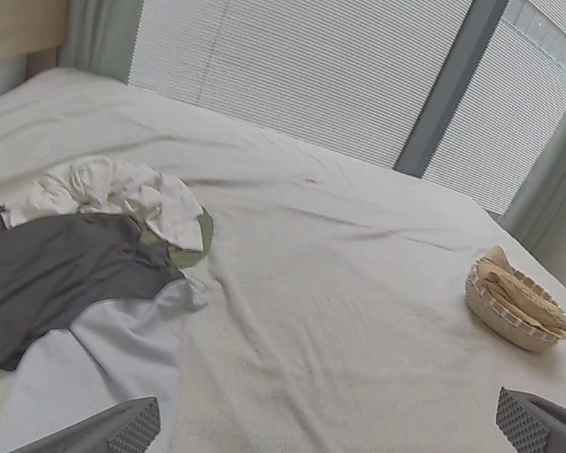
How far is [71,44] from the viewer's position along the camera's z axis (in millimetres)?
1121

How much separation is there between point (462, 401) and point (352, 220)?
1.695 ft

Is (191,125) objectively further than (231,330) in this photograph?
Yes

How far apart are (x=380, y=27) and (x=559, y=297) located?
4.156 ft

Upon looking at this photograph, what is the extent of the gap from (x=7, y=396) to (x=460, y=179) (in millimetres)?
1917

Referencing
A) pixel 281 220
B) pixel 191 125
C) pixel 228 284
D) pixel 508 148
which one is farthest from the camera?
pixel 508 148

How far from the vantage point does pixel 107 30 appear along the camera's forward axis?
112.3 cm

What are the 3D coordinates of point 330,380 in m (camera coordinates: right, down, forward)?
(0.061, 0.206, 0.455)

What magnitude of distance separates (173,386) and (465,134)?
171.3 centimetres

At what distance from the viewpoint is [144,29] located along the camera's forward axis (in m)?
1.229

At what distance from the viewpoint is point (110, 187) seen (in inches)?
21.44

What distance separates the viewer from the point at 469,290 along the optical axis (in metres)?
0.719

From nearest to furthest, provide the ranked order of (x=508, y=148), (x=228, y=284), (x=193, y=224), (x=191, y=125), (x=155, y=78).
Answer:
(x=228, y=284) → (x=193, y=224) → (x=191, y=125) → (x=155, y=78) → (x=508, y=148)

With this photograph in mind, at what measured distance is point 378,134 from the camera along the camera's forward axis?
1631 mm

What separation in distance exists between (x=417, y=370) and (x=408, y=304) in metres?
0.169

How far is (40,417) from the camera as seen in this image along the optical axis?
258 millimetres

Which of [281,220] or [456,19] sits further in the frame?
[456,19]

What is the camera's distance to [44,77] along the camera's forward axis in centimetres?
100.0

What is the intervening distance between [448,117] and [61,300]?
1.645 meters

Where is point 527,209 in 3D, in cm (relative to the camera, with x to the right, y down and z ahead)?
(136.7, -9.2, 174.0)

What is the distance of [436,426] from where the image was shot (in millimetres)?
428

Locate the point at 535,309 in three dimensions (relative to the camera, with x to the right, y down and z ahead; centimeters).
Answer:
(50.0, 16.9, 60.2)

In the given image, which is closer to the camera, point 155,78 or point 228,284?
point 228,284
